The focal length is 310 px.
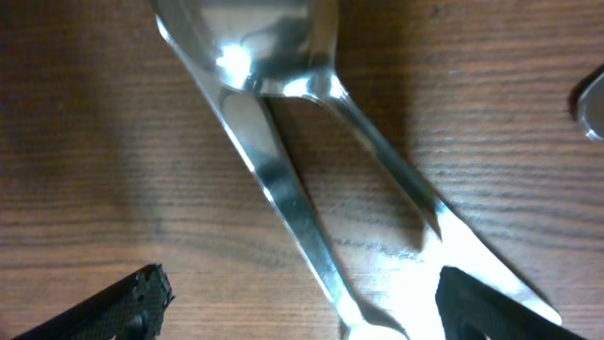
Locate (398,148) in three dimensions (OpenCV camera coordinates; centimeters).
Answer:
(3.1, -0.6, 9.5)

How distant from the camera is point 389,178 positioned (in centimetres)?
9.8

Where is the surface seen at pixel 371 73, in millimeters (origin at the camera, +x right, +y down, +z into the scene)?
(21, -27, 88)

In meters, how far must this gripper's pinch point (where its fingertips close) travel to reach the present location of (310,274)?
0.018

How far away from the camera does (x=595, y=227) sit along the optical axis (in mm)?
100

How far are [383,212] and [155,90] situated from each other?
0.270 feet

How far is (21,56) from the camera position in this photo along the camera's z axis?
0.300 feet

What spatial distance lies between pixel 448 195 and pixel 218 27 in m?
0.087

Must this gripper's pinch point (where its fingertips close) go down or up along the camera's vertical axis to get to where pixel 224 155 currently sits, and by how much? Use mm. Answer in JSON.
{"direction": "up", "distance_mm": 39}

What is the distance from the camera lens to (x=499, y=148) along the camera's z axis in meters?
0.093

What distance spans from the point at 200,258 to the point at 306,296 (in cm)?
4.2

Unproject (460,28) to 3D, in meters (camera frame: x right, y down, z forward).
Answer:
(0.044, -0.038, 0.083)

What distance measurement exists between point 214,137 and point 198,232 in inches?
1.42

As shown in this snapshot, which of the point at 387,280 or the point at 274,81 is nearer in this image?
the point at 274,81

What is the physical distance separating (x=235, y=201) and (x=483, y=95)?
0.273 feet

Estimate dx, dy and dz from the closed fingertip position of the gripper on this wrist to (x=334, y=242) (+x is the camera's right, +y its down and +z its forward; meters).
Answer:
(0.013, -0.009, 0.012)

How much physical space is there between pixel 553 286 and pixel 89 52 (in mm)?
172

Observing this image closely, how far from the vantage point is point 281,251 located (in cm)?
11.0

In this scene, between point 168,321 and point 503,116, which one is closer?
point 503,116

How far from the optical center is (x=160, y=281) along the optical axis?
0.092m

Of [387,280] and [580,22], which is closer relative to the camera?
[580,22]

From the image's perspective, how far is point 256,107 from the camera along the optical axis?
0.304 feet

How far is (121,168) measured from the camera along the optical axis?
0.102 m

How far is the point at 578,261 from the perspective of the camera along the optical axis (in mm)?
104

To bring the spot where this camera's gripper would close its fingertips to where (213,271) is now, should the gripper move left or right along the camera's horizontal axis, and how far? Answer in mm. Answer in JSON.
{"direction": "left", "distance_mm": 32}
